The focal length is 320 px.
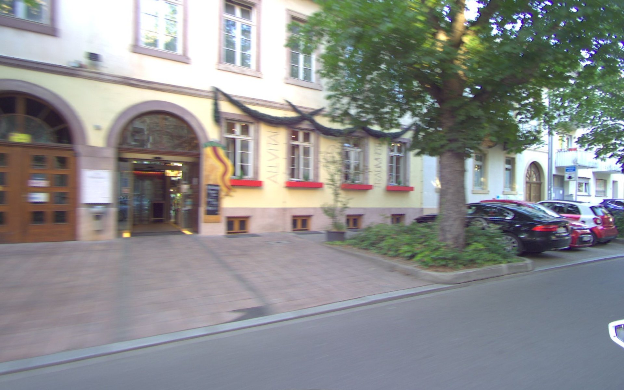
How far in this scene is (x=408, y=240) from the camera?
7098 millimetres

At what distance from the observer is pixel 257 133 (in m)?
10.9

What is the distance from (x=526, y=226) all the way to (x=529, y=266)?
151 centimetres

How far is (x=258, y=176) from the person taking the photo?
10.9 meters

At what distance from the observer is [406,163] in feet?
47.7

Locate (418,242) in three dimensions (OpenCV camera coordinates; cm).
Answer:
(241, 101, 741)

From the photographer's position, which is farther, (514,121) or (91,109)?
(514,121)

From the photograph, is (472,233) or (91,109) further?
(91,109)

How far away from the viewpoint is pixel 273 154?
442 inches

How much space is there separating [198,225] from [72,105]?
450cm

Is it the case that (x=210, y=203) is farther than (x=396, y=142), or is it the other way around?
(x=396, y=142)

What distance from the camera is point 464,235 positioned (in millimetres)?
7386

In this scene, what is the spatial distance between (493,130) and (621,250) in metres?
7.15

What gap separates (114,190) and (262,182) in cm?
468

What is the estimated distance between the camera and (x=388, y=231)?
7684 mm

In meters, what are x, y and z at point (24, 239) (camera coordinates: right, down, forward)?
(-7.34, 1.02, 8.10)

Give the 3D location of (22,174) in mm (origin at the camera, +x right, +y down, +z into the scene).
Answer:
(-7358, -563, 8072)

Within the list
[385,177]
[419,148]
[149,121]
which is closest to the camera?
[419,148]

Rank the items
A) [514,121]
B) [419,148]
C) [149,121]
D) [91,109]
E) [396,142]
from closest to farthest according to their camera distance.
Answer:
1. [419,148]
2. [91,109]
3. [514,121]
4. [149,121]
5. [396,142]

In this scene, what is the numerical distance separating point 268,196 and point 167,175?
622 centimetres

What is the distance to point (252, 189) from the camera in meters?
10.8

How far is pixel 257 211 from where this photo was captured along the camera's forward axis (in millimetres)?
10914

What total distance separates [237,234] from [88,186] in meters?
4.24
